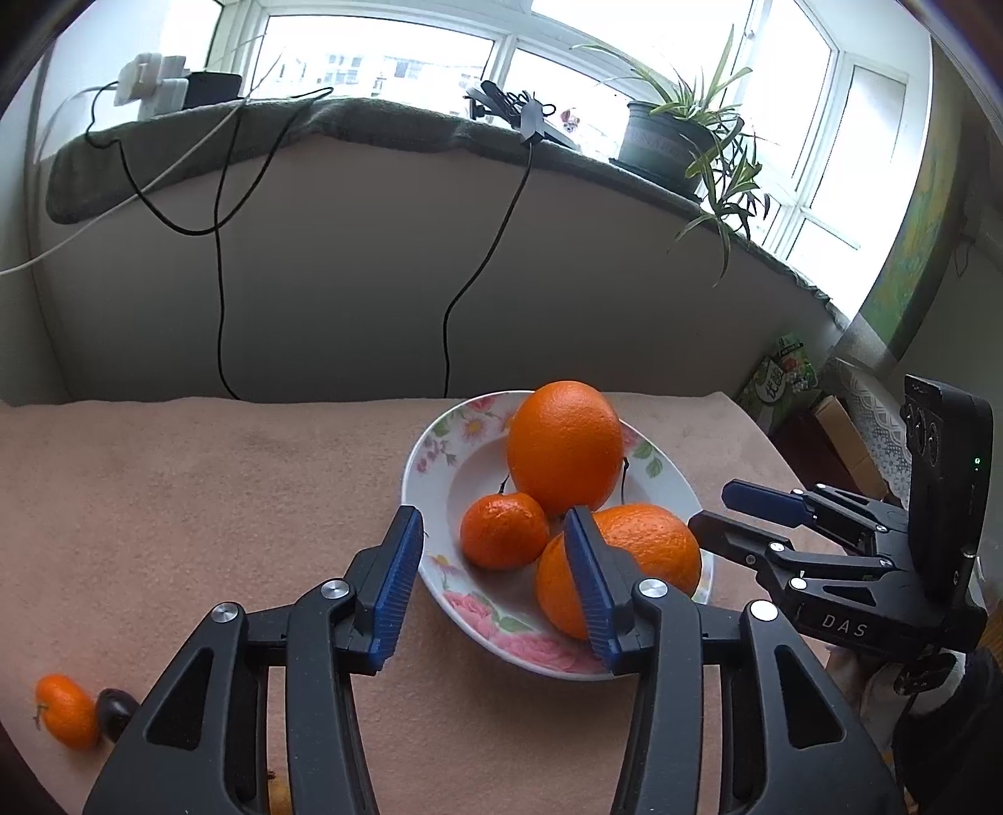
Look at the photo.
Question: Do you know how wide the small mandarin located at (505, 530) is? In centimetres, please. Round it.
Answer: 4

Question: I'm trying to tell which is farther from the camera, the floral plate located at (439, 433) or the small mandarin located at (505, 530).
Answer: floral plate

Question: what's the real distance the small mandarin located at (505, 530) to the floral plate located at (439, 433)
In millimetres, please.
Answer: 70

